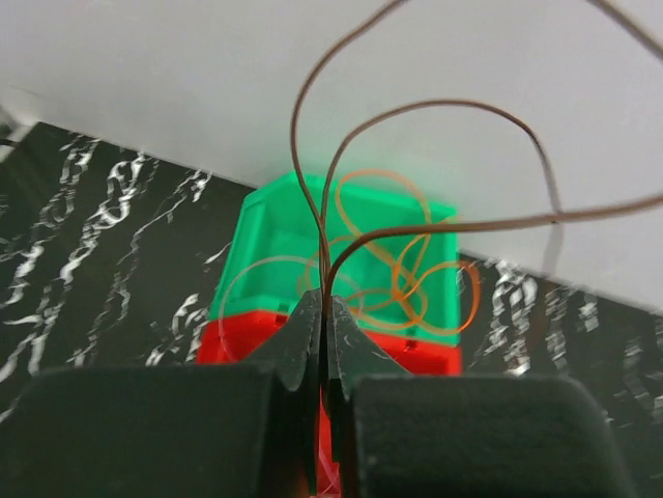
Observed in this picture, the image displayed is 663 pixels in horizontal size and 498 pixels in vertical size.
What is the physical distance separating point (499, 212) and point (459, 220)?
0.037 meters

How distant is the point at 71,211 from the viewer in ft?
1.197

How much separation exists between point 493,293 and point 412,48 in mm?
248

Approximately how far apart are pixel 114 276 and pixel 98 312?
0.109ft

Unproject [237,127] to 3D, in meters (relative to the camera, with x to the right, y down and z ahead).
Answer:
(-0.081, -0.107, 0.344)

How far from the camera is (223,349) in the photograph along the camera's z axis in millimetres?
285

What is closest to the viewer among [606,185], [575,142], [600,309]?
[575,142]

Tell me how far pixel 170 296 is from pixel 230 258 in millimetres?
63

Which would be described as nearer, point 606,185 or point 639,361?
point 606,185

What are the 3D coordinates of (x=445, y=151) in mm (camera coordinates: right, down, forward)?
(87, -77, 310)

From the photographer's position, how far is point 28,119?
0.406m

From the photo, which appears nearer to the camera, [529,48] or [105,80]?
[529,48]

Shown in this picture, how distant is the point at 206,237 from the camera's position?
0.374m

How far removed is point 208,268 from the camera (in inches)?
14.17

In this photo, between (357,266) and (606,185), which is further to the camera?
(357,266)

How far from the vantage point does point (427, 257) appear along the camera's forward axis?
1.083 feet

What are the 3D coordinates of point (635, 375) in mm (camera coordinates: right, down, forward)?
(286, 115, 377)

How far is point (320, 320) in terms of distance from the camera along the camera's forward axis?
11.1cm

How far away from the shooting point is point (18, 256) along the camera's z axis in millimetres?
336

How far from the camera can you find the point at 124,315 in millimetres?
328

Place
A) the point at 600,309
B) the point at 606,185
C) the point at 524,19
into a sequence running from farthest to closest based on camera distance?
the point at 600,309, the point at 606,185, the point at 524,19

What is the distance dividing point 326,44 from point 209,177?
0.658 ft

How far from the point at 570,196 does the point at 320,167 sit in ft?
0.677
